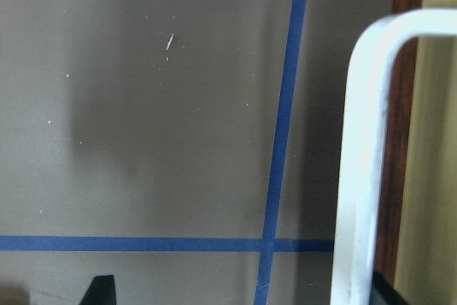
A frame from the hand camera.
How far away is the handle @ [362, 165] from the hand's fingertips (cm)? 7.1
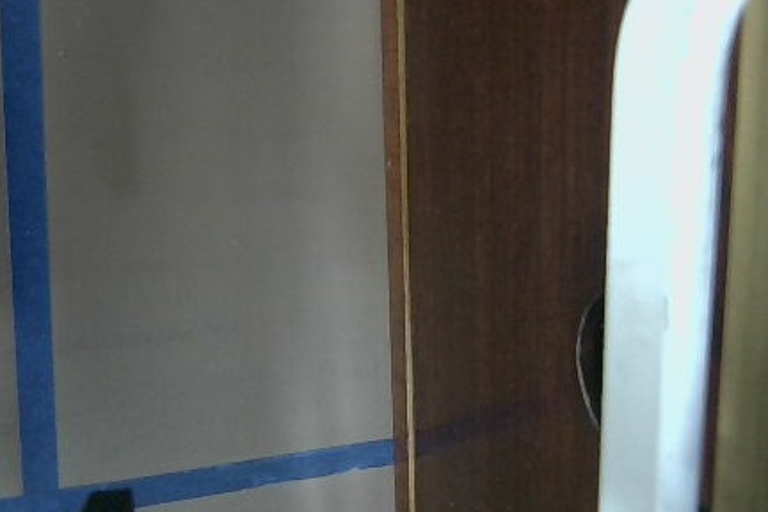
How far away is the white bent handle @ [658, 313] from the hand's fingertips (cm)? 6.6
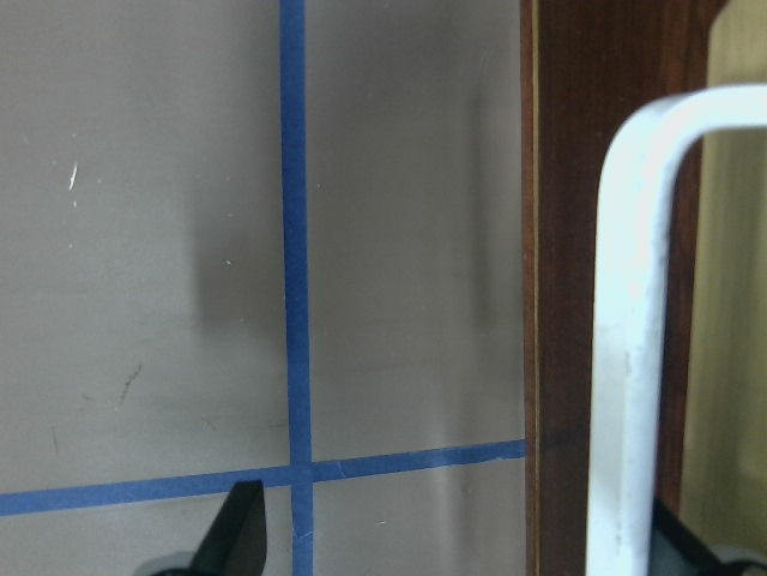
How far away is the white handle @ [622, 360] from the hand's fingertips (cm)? 6.6
